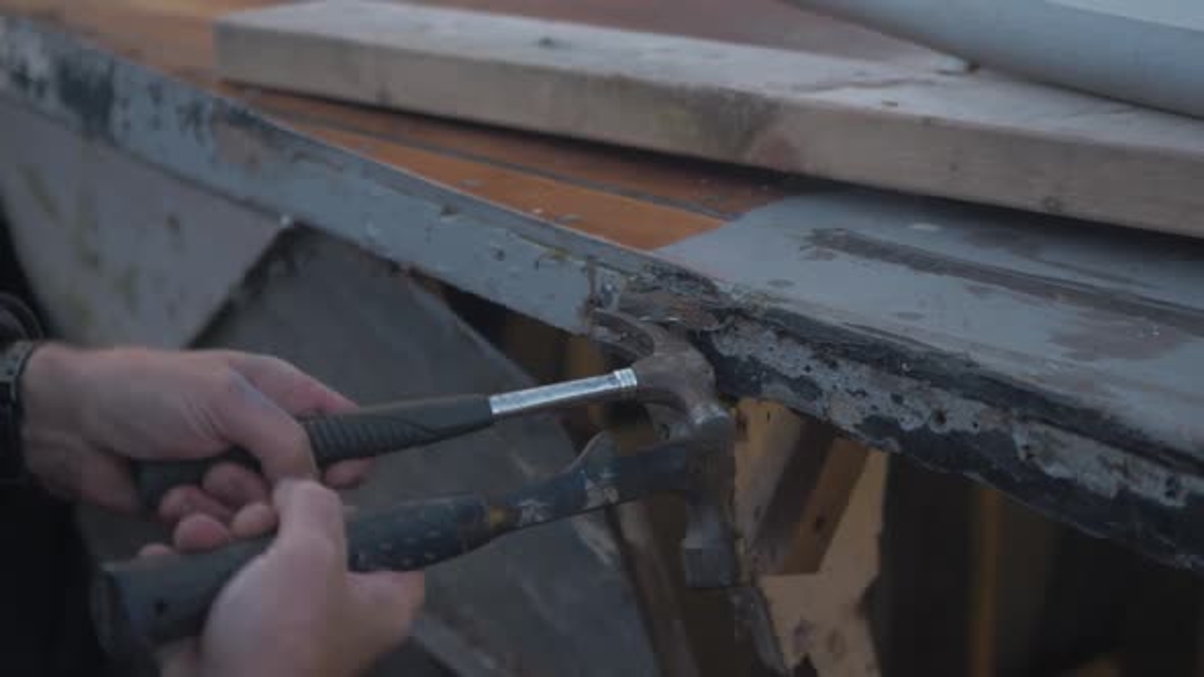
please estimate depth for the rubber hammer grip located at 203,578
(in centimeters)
91.9
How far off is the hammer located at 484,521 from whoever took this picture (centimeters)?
99.0
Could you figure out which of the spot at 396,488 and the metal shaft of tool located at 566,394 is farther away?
spot at 396,488
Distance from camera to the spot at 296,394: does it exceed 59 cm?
yes
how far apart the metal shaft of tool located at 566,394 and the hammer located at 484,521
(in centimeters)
7.7
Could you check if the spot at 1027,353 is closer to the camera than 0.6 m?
no
